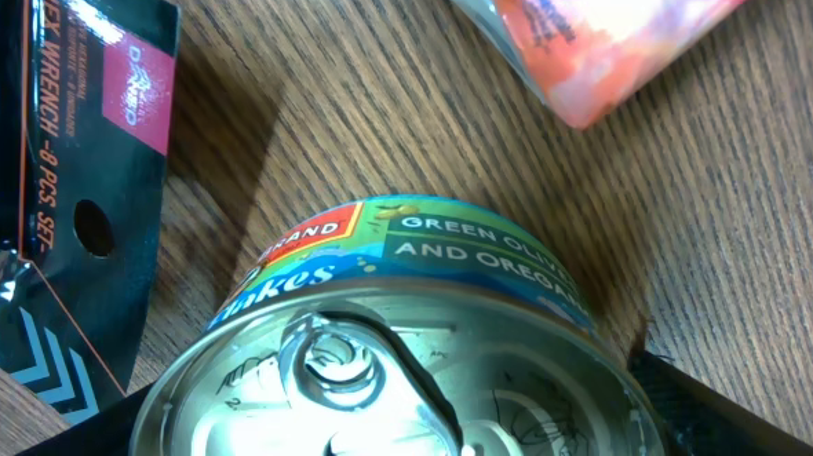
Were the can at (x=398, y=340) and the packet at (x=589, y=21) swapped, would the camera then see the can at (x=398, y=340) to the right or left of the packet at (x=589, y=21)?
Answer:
Right
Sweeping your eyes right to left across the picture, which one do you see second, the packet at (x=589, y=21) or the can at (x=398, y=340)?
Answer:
The can
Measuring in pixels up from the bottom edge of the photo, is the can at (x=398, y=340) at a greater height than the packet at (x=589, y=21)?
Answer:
No
